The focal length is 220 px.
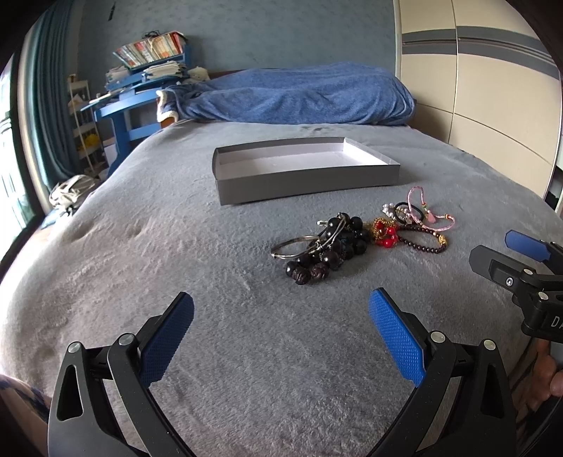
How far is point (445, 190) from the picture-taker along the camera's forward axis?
327 mm

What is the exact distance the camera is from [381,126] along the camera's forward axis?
93.4cm

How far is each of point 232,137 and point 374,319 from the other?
2.162ft

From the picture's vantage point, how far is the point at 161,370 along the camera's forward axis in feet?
0.213

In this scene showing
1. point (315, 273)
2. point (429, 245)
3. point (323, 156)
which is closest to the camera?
point (315, 273)

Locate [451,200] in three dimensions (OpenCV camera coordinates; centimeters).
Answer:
(30.0, -5.6, 29.3)

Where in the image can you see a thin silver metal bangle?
[292, 246]

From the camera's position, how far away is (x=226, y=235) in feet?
0.737

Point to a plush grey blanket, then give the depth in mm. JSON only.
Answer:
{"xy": [211, 267], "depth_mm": 186}

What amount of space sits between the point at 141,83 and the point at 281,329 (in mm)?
1613

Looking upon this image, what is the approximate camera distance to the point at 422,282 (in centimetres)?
16.0

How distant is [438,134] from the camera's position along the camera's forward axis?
1258 millimetres

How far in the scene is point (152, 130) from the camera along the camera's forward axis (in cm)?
144.7

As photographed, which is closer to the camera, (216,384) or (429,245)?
(216,384)

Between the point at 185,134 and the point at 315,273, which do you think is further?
the point at 185,134

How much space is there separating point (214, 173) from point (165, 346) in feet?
0.860

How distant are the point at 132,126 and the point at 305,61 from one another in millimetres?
1665

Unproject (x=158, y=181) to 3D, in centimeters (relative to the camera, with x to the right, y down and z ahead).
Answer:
(-23.2, -9.6, 35.3)

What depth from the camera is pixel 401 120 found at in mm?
936
